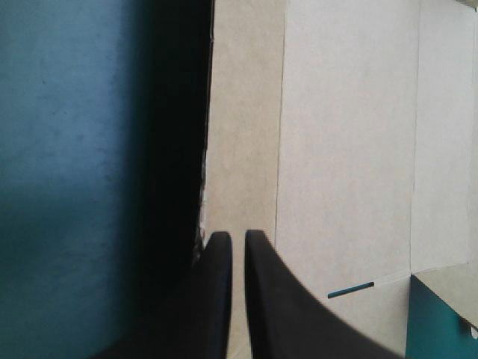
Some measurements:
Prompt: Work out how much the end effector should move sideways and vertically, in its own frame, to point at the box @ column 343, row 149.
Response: It's 86 mm right and 25 mm down in the gripper's frame.

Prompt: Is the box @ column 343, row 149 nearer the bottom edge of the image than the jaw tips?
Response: No.

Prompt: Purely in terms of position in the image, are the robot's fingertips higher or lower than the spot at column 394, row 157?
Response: The robot's fingertips are lower in the image.

